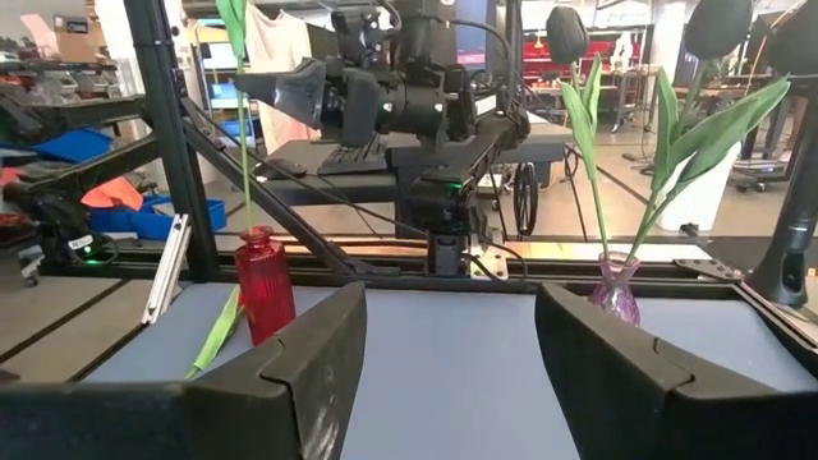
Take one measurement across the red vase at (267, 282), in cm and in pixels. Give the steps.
True size: about 4.9 cm
Endpoints: (241, 288), (288, 279)
Size in the image = sqrt((288 - 241)^2 + (288 - 279)^2) = 48 px
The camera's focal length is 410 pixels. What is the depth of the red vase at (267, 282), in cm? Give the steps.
Distance from the camera = focal length * true size / size in the image = 410 * 4.9 / 48 = 41.9 cm
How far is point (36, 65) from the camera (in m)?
2.943
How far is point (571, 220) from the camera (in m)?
2.920
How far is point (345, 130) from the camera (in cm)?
36.4
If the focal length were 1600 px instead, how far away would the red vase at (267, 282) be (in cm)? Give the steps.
Distance from the camera = focal length * true size / size in the image = 1600 * 4.9 / 48 = 163.3 cm
